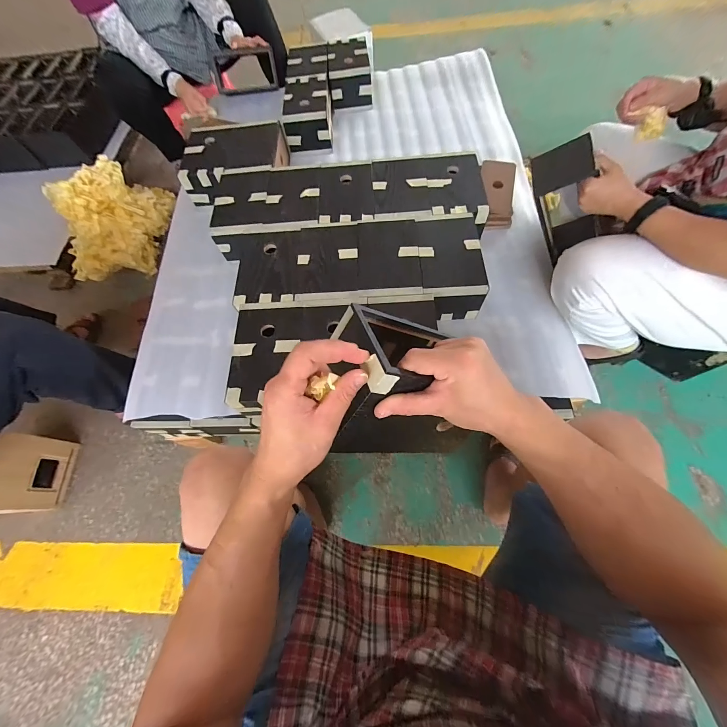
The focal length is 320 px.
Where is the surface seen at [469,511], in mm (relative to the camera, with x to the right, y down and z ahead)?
(277, 387, 825)

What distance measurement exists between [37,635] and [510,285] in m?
1.468

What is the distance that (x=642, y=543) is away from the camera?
0.875 feet

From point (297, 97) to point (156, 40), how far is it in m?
0.680

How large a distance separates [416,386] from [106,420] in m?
1.081

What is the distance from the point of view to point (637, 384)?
95.2 cm

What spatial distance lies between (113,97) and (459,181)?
57.31 inches

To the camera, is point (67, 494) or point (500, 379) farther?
point (67, 494)

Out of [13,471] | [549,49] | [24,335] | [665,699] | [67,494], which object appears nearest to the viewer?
[665,699]

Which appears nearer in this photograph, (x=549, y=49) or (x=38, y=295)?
(x=38, y=295)

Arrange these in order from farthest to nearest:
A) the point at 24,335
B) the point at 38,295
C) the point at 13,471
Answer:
the point at 38,295 → the point at 13,471 → the point at 24,335

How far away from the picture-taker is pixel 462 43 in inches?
69.38

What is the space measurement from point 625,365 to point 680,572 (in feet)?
3.035

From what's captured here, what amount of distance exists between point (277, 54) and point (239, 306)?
1.326 meters

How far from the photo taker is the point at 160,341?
0.754 metres

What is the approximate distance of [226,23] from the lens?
1.195m

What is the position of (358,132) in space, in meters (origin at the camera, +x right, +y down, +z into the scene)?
(-0.017, -0.810, 1.107)

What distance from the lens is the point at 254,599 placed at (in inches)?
11.58

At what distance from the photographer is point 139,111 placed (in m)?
1.292

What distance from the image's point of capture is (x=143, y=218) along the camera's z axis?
1175mm

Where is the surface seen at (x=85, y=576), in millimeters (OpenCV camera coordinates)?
(-757, 579, 860)

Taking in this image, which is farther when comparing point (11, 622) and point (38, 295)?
point (38, 295)

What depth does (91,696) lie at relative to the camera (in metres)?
0.737
